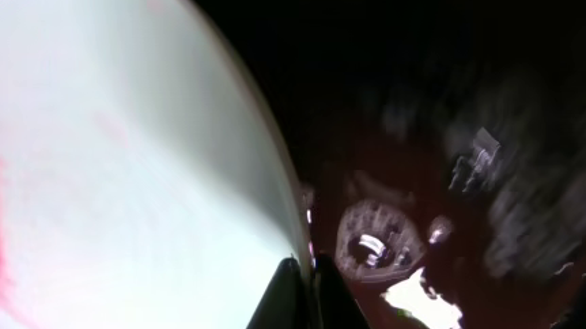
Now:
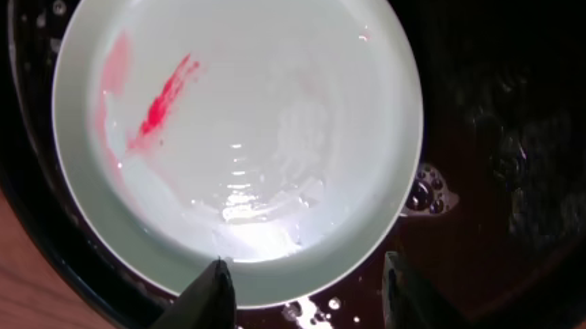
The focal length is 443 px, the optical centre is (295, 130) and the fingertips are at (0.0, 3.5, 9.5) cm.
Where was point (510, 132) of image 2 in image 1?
[455, 120]
